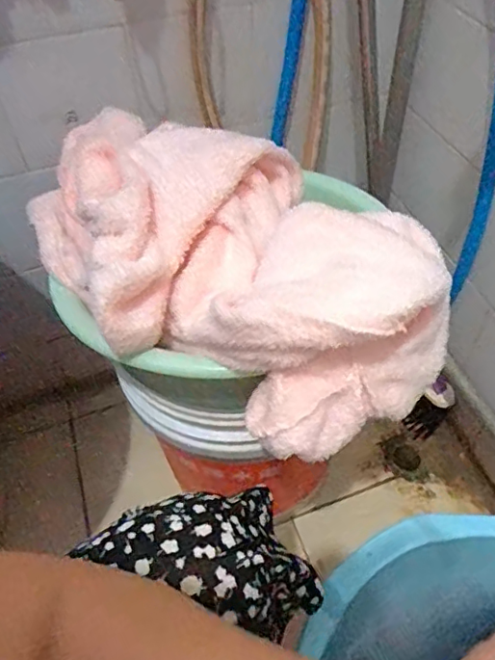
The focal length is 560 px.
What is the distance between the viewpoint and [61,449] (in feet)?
3.260

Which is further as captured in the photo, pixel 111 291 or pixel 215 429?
pixel 215 429

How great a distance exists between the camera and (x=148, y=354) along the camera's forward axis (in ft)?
1.558

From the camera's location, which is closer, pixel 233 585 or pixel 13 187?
pixel 233 585

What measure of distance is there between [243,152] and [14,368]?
1.855 ft

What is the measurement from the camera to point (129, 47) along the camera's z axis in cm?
64.8

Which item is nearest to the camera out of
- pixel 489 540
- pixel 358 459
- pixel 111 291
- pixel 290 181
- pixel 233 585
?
pixel 233 585

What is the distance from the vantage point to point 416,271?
1.284 ft

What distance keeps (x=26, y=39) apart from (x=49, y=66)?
4.6 centimetres

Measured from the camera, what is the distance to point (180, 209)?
0.464 meters

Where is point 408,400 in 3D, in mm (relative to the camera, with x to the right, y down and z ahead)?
(134, 58, 460)

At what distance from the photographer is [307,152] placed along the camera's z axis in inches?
30.44

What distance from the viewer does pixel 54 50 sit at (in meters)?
0.630

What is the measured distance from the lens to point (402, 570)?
1.580 feet

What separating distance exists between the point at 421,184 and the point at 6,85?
0.543 meters

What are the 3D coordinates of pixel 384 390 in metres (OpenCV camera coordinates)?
(0.109, 0.048, 0.440)

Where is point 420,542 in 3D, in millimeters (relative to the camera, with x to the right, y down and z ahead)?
(148, 181, 476)

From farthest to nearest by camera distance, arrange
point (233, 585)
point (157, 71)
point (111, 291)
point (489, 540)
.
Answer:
point (157, 71), point (489, 540), point (111, 291), point (233, 585)

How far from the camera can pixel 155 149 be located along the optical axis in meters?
0.502

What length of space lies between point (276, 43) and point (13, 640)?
0.656 metres

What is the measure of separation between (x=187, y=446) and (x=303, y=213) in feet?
1.019

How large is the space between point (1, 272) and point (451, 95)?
63.5 cm

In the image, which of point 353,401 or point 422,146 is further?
point 422,146
